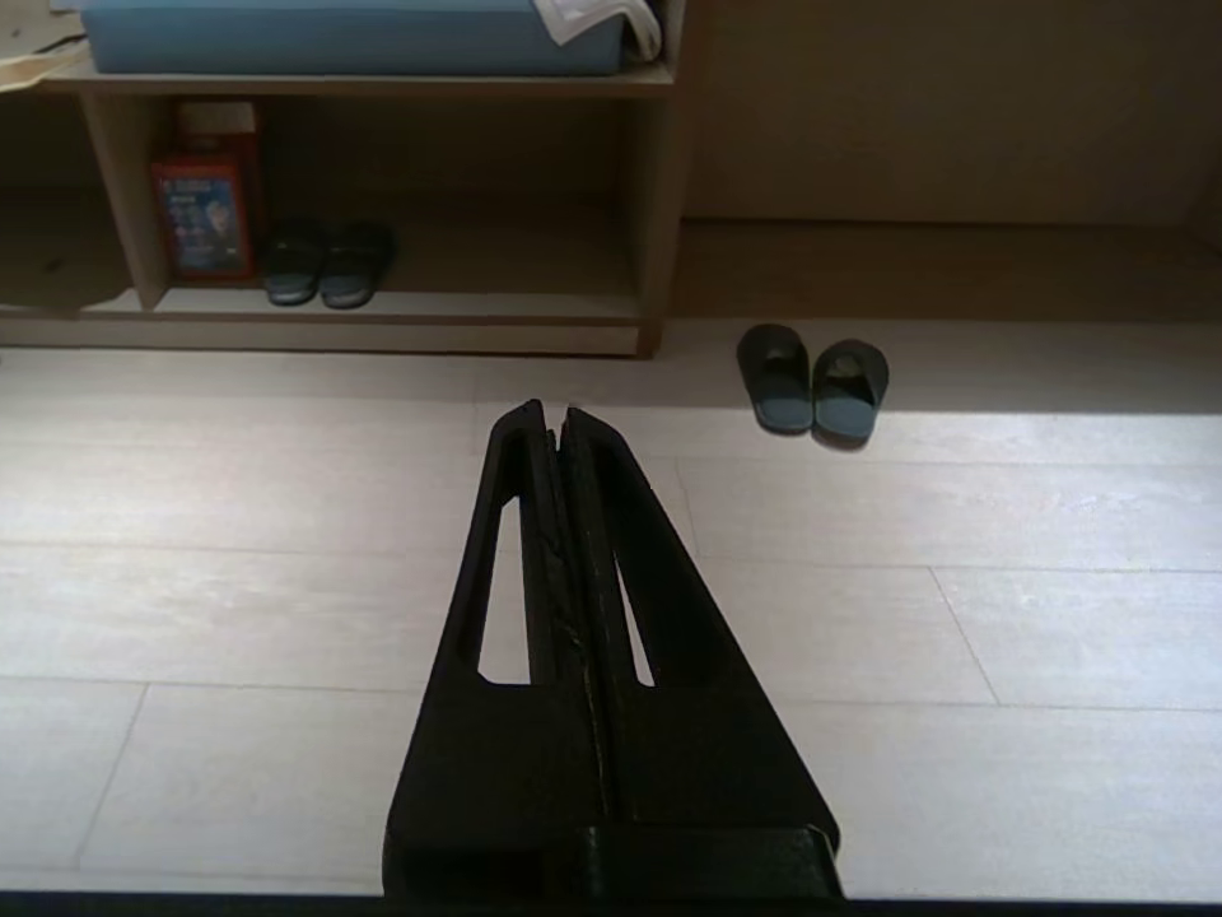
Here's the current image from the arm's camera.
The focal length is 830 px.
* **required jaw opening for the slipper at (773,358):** 3.9in
